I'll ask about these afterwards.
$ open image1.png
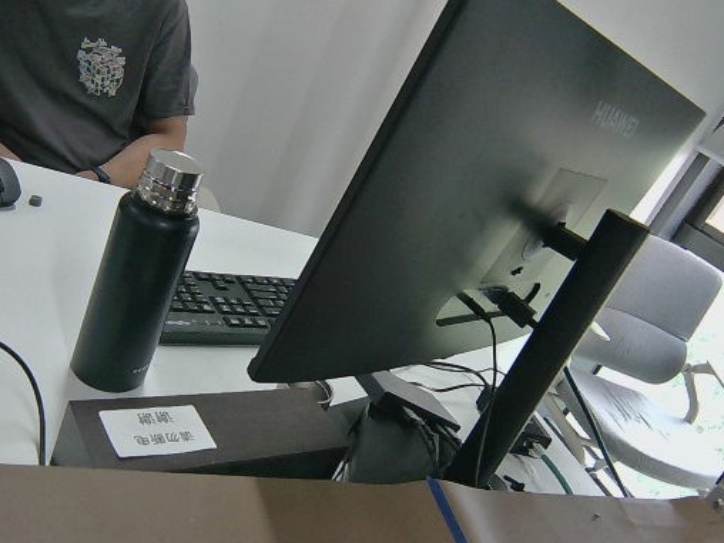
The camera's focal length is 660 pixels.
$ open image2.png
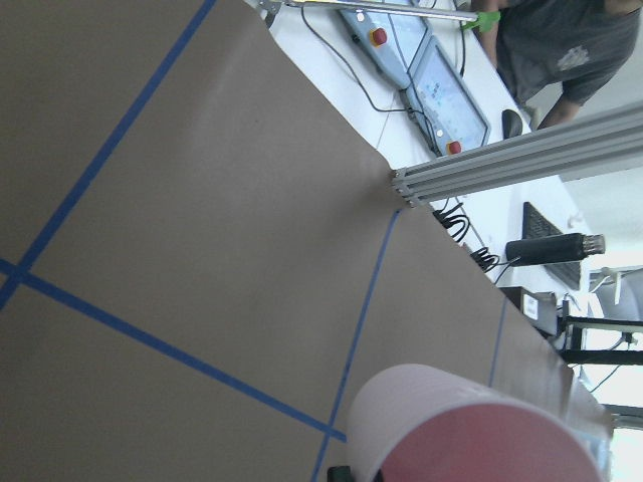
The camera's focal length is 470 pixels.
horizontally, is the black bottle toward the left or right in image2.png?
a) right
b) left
a
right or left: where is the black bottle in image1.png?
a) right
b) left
b
